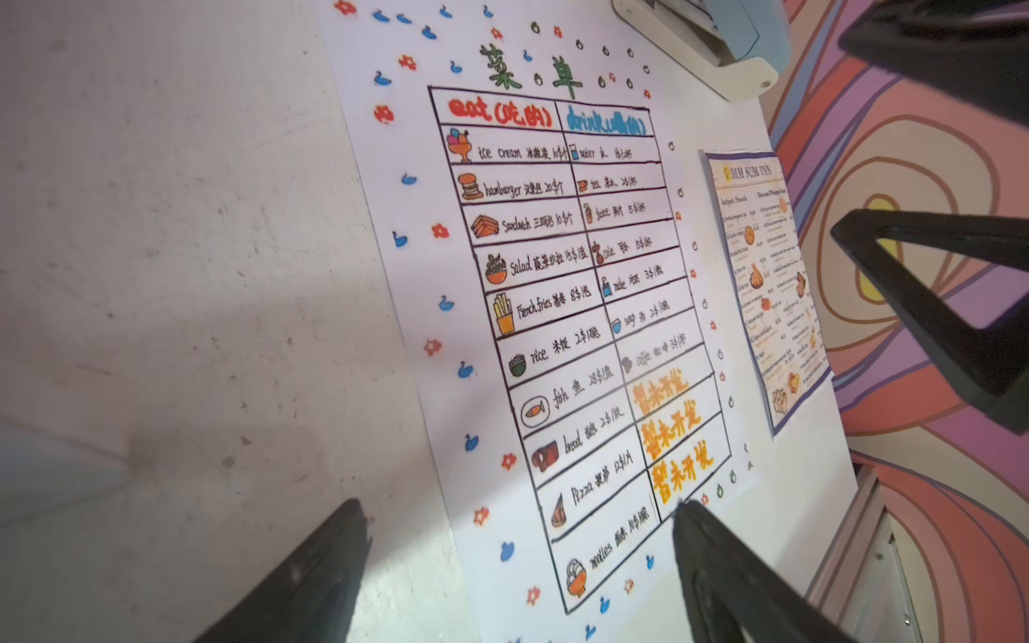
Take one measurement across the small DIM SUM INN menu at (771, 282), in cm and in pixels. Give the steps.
Physical size ≈ 20.3 cm
Opposite edges: (740, 153), (800, 403)
Apparent size = √((800 − 740)² + (403 − 153)²) = 257 px
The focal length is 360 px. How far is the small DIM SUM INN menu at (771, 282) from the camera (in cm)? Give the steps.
Depth = focal length × physical size / apparent size = 360 × 20.3 / 257 = 28.4 cm
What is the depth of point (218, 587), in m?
0.10
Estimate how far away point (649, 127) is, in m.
0.23
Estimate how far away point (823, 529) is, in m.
0.30
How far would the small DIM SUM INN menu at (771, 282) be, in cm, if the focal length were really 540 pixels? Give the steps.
Depth = focal length × physical size / apparent size = 540 × 20.3 / 257 = 42.7 cm
